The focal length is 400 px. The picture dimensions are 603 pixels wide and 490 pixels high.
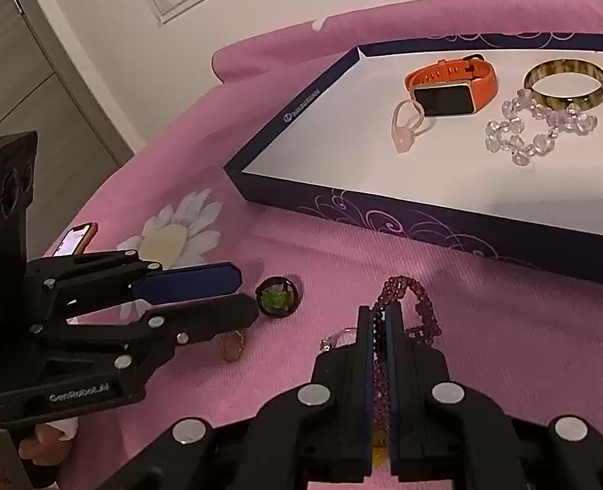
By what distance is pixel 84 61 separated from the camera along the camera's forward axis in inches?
47.04

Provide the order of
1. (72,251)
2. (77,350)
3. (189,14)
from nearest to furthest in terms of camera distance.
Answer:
(77,350) → (72,251) → (189,14)

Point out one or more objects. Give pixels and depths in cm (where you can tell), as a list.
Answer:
- purple beaded bracelet [411,300]
- pink ring [406,128]
- clear bead bracelet [535,132]
- orange watch [451,86]: 23.0 cm
- brown bangle [567,85]
- dark blue tray [463,238]: 16.6 cm

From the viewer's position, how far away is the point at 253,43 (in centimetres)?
55.1

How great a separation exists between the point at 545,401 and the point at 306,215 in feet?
0.582

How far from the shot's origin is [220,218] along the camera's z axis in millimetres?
305

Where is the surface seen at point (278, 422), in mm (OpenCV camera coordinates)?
(-6, 34, 72)

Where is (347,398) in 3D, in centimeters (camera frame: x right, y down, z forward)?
(0.9, 3.4, 8.3)

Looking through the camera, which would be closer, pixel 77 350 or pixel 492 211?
pixel 77 350

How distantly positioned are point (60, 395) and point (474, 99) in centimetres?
27.4

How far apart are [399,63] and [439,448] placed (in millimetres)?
331

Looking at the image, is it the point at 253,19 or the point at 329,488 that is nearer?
the point at 329,488

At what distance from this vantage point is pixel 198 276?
0.210 meters

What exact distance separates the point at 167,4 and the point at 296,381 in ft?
2.477

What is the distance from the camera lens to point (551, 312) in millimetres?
133

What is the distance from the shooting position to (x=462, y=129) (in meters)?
0.232

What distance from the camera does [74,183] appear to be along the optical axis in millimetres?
1302

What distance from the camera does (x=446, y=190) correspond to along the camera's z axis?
0.206 metres
